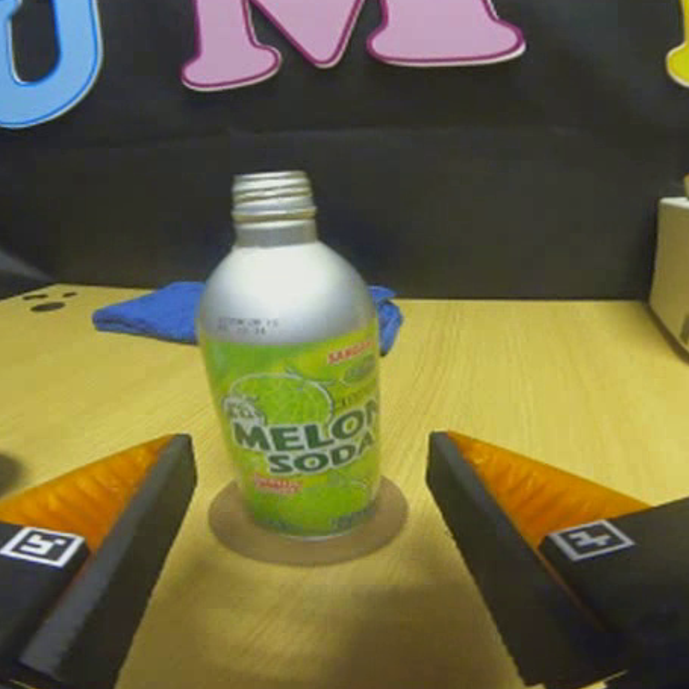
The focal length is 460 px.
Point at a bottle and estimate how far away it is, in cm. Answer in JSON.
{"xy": [285, 312], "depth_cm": 13.9}
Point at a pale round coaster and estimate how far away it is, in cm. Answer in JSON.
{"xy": [259, 542], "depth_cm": 17.7}
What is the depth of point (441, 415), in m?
0.278
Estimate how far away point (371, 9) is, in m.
0.370
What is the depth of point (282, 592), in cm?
14.9
